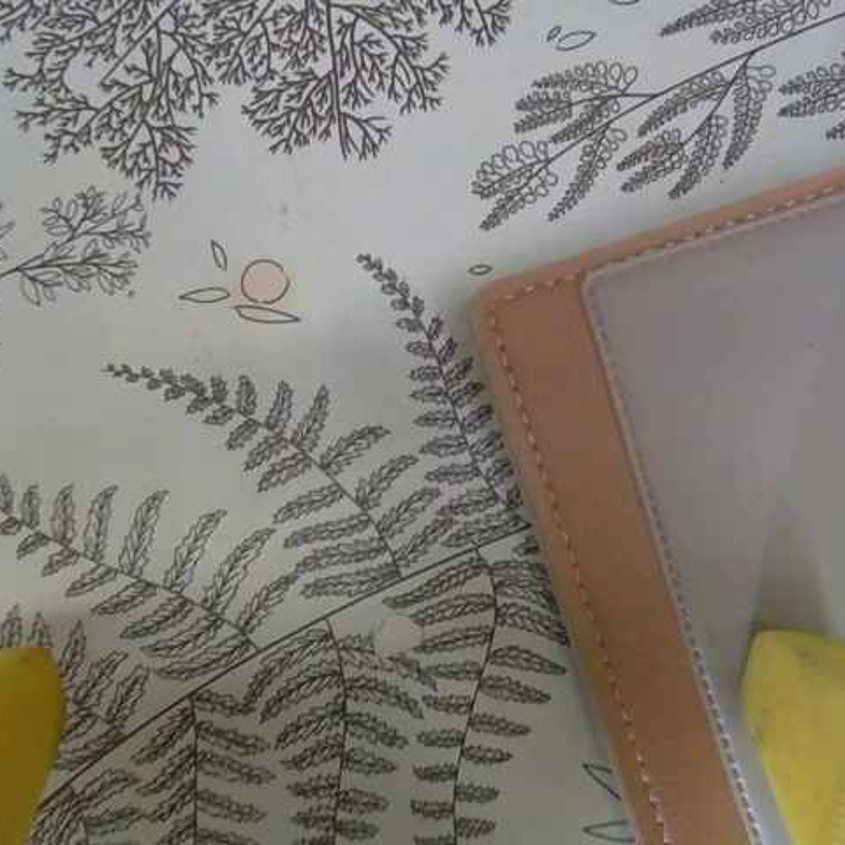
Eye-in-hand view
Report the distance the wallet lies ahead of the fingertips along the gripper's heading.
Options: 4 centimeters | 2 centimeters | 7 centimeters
2 centimeters

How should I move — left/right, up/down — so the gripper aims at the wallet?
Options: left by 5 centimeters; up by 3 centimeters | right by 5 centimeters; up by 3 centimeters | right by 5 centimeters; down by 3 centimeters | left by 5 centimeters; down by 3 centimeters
right by 5 centimeters; up by 3 centimeters

